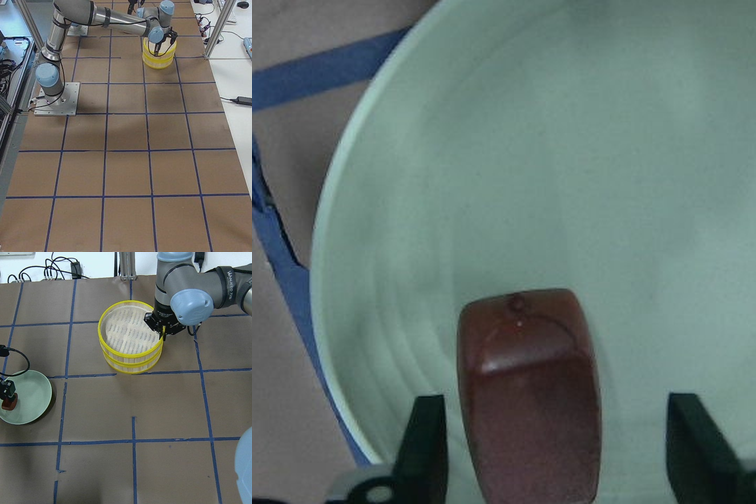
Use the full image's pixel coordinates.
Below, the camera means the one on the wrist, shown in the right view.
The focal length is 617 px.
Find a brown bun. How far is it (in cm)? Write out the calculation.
Position in the image: (528, 399)
Opposite edges: (462, 415), (599, 390)
Span in pixels = √((599 − 462)² + (415 − 390)²) = 139 px
Physical span ≈ 3.4 cm
Distance = focal length × physical span ÷ span in pixels = 617 × 3.4 ÷ 139 = 15.1 cm
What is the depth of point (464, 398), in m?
0.150
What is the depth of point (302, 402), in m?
0.193
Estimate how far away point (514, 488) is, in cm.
15.7
